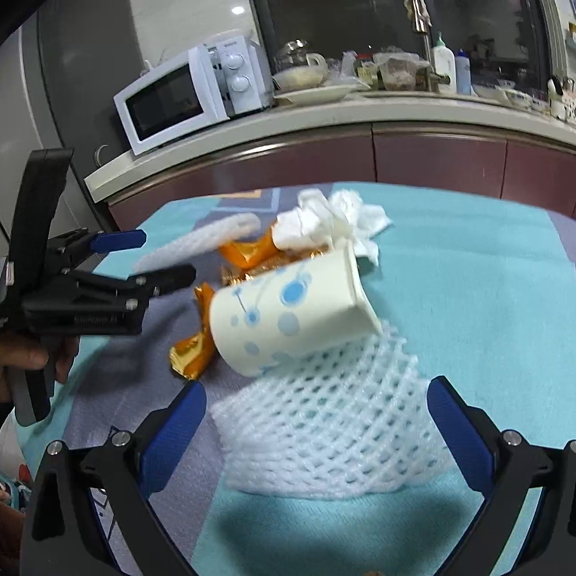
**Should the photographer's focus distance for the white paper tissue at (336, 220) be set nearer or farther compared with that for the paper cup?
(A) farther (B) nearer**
A

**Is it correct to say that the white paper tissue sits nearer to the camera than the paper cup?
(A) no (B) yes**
A

